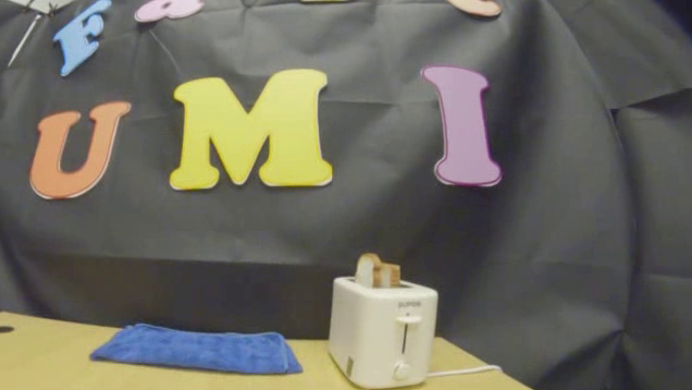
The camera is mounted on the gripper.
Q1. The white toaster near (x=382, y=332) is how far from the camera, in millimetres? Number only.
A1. 444

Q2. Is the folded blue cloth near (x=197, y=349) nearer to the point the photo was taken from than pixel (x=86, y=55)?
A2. yes

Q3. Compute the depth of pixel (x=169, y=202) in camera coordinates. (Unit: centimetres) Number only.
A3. 68.1

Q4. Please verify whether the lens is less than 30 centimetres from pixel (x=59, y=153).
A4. no

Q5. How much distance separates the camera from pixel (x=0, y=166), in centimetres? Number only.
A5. 65.4

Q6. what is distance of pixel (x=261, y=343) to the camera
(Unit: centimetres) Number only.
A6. 56.1

